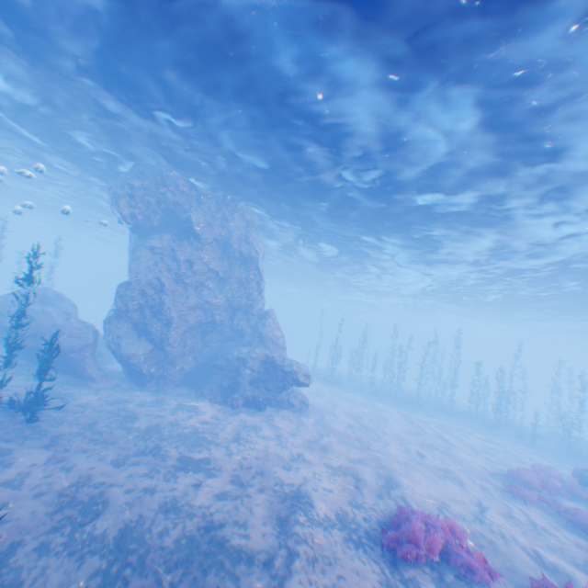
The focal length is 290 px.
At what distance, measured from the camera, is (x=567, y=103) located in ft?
27.7

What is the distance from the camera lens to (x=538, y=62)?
7535 mm

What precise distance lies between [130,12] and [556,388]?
41.4 m

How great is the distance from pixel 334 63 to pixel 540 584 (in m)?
14.3

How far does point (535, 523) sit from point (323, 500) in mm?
7928

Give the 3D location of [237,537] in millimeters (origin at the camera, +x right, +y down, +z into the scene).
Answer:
(-1256, 5422, 6535)

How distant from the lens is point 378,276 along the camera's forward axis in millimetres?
33062

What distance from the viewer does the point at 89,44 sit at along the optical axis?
33.3 feet

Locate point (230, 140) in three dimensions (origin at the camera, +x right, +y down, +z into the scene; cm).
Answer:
(-300, -724, 1383)

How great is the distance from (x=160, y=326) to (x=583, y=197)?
20.7 metres

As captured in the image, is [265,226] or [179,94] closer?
[179,94]

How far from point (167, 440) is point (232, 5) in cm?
1342

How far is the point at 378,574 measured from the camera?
6320mm

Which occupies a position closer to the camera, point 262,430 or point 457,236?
point 262,430

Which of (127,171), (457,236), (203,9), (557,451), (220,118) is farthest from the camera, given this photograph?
(557,451)

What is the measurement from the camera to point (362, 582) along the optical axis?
6.01m

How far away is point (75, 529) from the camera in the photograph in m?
6.08

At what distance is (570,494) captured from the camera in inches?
538

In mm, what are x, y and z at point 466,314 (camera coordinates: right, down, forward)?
(25946, 3114, 44281)

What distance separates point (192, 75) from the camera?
10.5m

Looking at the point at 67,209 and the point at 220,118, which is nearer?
the point at 220,118

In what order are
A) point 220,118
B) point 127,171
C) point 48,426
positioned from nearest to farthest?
point 48,426, point 220,118, point 127,171

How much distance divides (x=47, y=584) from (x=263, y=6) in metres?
13.2
